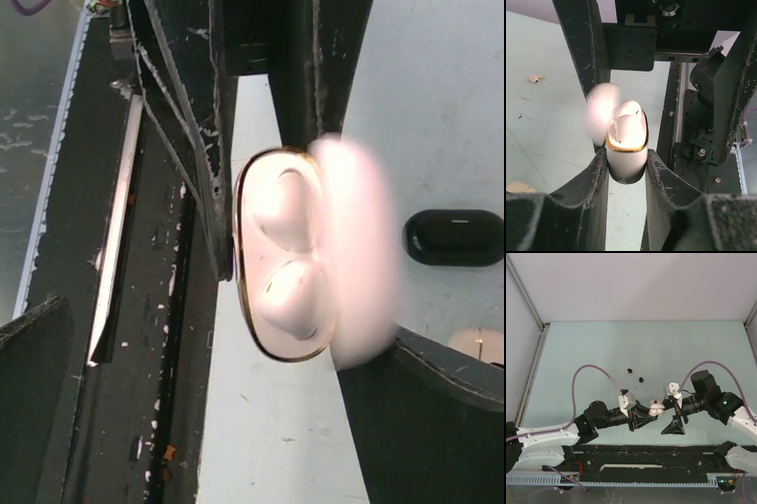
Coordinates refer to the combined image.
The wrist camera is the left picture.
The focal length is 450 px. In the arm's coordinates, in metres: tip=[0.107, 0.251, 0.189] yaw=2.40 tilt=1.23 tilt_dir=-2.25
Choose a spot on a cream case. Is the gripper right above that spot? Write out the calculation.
Cream case: at (492, 349)
Spot straight below the gripper: (246, 363)
Error right in the picture ≈ 0.151 m
Error up in the picture ≈ 0.000 m
Picture right, in the arm's axes = (cos(yaw), sin(yaw)) = (cos(2.40), sin(2.40)) = (-0.737, 0.675)
Picture up, in the arm's axes = (-sin(yaw), cos(yaw)) = (-0.675, -0.737)
Move = error right × picture right + error up × picture up = 0.151 × (-0.737, 0.675) + 0.000 × (-0.675, -0.737) = (-0.111, 0.102) m
New position = tip + move = (0.107, 0.251) + (-0.111, 0.102) = (-0.004, 0.353) m
Distance to move = √((-0.111)² + 0.102²) = 0.151 m
Lined up (within 0.02 m)? 0.151 ≥ 0.02, so no
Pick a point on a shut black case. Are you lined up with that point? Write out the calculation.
Shut black case: at (458, 236)
Spot straight below the gripper: (246, 363)
Error right in the picture ≈ 0.144 m
Error up in the picture ≈ 0.074 m
Picture right, in the arm's axes = (cos(yaw), sin(yaw)) = (cos(2.40), sin(2.40)) = (-0.737, 0.675)
Picture up, in the arm's axes = (-sin(yaw), cos(yaw)) = (-0.675, -0.737)
Move = error right × picture right + error up × picture up = 0.144 × (-0.737, 0.675) + 0.074 × (-0.675, -0.737) = (-0.156, 0.043) m
New position = tip + move = (0.107, 0.251) + (-0.156, 0.043) = (-0.049, 0.294) m
Distance to move = √((-0.156)² + 0.043²) = 0.162 m
Lined up (within 0.02 m)? 0.162 ≥ 0.02, so no
